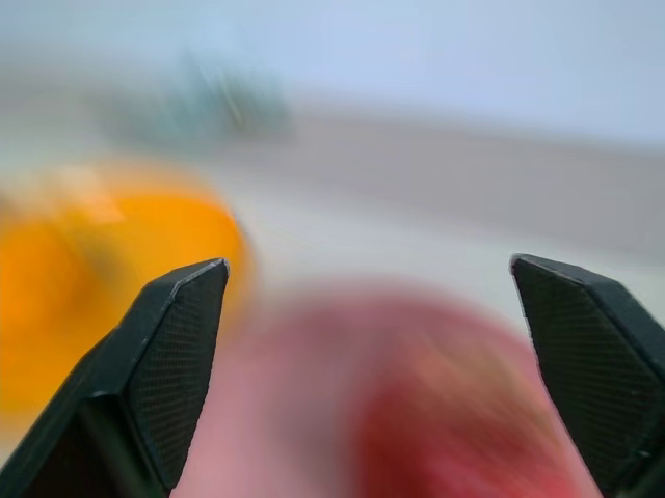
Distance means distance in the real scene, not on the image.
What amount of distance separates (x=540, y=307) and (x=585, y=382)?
2.0 centimetres

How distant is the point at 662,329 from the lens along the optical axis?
0.064m

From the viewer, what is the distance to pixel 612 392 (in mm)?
66

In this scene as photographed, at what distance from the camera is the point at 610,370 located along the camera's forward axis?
0.066 metres

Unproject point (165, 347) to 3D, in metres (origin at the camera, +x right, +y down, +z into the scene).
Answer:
(-0.026, 0.016, 0.067)

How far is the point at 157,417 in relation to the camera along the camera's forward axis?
6.3cm

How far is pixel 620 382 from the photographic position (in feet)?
0.209

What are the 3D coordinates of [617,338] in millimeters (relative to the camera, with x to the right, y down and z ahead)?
(46, 14, 64)

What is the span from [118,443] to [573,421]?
0.078 meters

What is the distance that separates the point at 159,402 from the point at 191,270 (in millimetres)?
32

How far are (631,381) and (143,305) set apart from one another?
0.079m

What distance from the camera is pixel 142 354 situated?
0.200ft

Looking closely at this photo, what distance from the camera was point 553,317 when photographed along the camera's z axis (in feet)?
0.273

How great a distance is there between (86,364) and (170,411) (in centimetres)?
1.5

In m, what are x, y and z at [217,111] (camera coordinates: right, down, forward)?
(-0.132, -0.166, 0.494)

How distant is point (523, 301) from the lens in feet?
0.319

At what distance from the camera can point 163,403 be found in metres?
0.065
